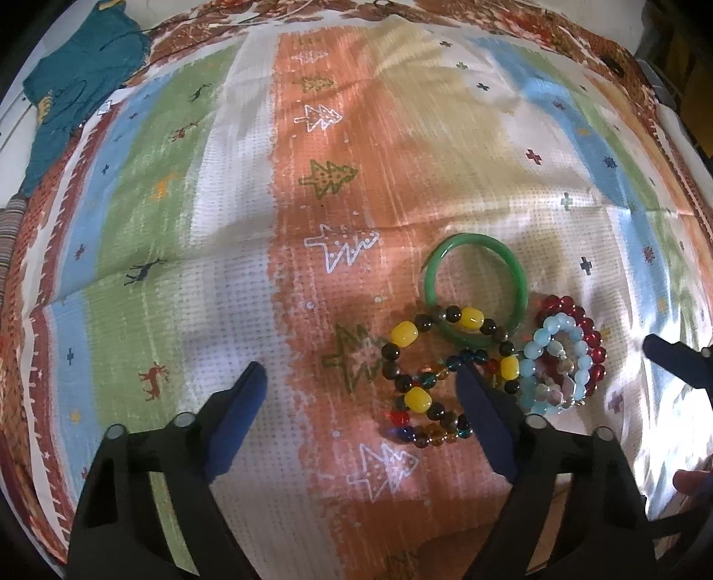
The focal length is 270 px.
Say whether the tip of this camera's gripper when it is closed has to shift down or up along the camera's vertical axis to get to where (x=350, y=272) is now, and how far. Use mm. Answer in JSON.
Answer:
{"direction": "up", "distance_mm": 47}

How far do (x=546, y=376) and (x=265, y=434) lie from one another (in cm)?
17.8

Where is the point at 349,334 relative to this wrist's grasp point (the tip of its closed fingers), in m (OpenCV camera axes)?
(-0.006, -0.012, 0.021)

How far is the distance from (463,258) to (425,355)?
6.7 cm

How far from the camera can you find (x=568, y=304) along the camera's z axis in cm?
15.4

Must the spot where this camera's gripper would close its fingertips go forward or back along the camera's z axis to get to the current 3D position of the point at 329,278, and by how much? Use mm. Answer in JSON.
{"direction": "forward", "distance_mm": 24}

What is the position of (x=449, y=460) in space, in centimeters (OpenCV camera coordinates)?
(5.1, 9.7, 13.3)

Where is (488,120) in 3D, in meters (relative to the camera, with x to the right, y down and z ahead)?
(0.122, -0.167, 0.204)

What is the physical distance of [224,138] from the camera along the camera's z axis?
0.19 m

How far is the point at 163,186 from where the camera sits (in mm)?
178

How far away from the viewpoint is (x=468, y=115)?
20.5 centimetres

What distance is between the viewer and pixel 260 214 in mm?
174

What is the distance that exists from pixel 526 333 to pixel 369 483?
0.14m

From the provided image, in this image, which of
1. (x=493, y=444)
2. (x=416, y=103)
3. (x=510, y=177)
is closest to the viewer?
(x=493, y=444)

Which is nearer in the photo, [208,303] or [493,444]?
[493,444]

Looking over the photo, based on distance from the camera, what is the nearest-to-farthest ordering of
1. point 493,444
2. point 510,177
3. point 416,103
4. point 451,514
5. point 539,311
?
1. point 493,444
2. point 451,514
3. point 539,311
4. point 510,177
5. point 416,103

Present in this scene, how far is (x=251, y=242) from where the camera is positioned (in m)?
0.15

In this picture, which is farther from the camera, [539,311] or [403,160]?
[403,160]

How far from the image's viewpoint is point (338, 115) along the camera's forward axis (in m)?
0.20

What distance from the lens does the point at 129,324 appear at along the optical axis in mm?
142

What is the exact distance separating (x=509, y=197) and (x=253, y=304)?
7.49 inches

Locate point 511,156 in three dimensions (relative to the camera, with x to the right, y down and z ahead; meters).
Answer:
(0.131, -0.120, 0.191)

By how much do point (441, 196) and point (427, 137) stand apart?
0.213ft

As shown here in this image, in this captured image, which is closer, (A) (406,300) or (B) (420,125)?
(A) (406,300)

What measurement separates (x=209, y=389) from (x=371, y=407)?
0.09m

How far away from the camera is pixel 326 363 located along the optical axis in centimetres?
14.6

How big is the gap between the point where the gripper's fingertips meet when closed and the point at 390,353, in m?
0.02
